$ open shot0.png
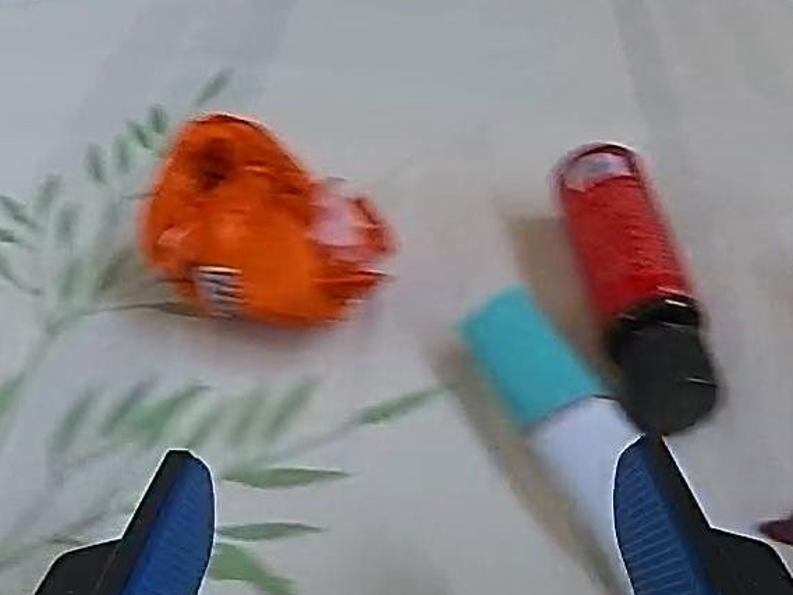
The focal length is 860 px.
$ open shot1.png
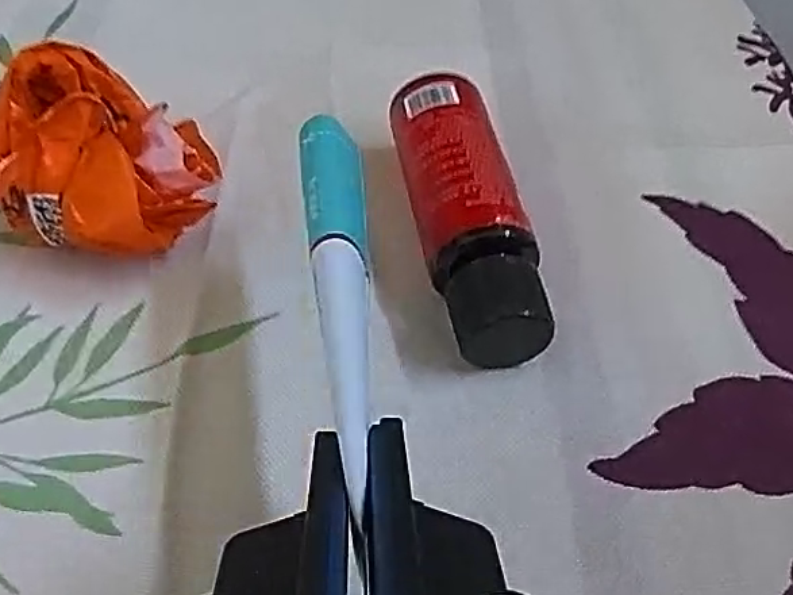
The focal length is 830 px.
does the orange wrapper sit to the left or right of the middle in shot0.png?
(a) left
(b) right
a

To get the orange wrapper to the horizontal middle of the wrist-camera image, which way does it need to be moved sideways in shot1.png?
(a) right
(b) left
a

